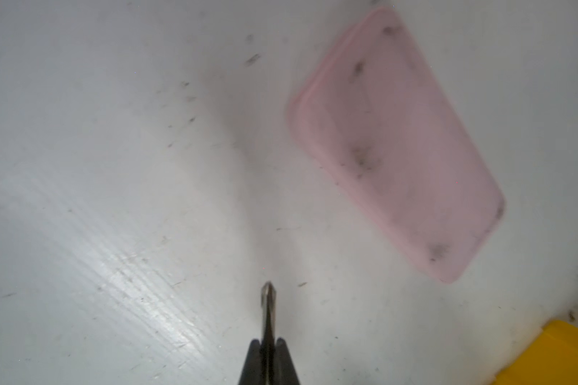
Give your best guess for how wide the pink case is. (in inches) 3.5
